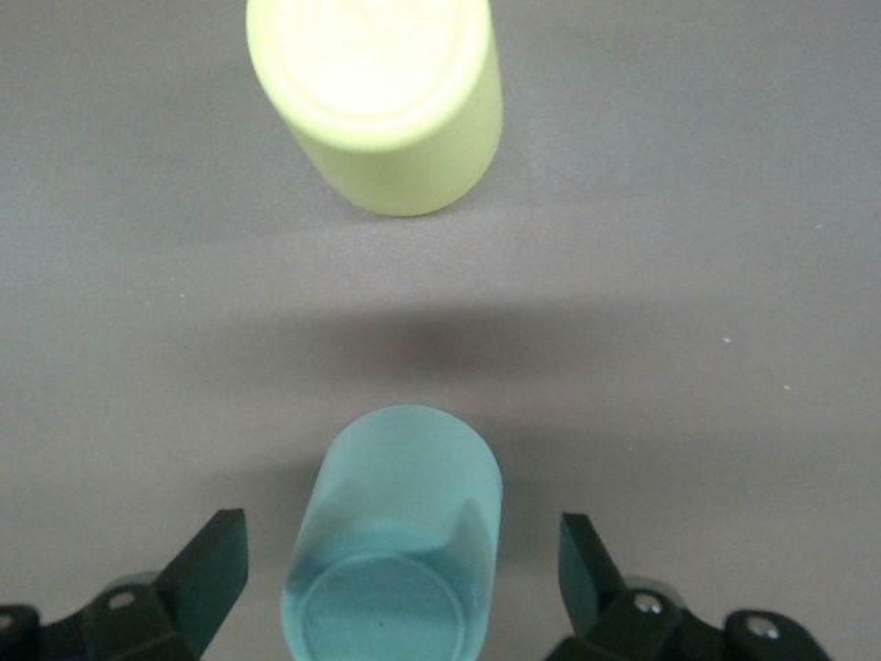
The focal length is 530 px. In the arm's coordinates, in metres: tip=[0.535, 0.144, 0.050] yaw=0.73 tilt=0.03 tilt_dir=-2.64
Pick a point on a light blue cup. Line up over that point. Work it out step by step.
Light blue cup: pixel (393, 570)
Spot straight below the gripper: (408, 526)
Gap right in the picture ≈ -0.001 m
Gap up in the picture ≈ 0.003 m
Picture right, in the arm's axes = (cos(yaw), sin(yaw)) = (cos(0.73), sin(0.73)) = (0.745, 0.667)
Picture up, in the arm's axes = (-sin(yaw), cos(yaw)) = (-0.667, 0.745)
Move = gap right × picture right + gap up × picture up = -0.001 × (0.745, 0.667) + 0.003 × (-0.667, 0.745) = (-0.003, 0.002) m
Target = tip + move = (0.535, 0.144) + (-0.003, 0.002) = (0.532, 0.146) m
Length of the move = √((-0.003)² + 0.002²) = 0.004 m
Lined up already (within 0.02 m)? 0.004 < 0.02, so yes
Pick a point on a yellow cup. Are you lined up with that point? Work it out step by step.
Yellow cup: pixel (383, 88)
Spot straight below the gripper: (408, 526)
Gap right in the picture ≈ -0.001 m
Gap up in the picture ≈ 0.119 m
Picture right, in the arm's axes = (cos(yaw), sin(yaw)) = (cos(0.73), sin(0.73)) = (0.745, 0.667)
Picture up, in the arm's axes = (-sin(yaw), cos(yaw)) = (-0.667, 0.745)
Move = gap right × picture right + gap up × picture up = -0.001 × (0.745, 0.667) + 0.119 × (-0.667, 0.745) = (-0.080, 0.088) m
Target = tip + move = (0.535, 0.144) + (-0.080, 0.088) = (0.455, 0.232) m
Length of the move = √((-0.080)² + 0.088²) = 0.119 m
Lined up (within 0.02 m)? 0.119 ≥ 0.02, so no
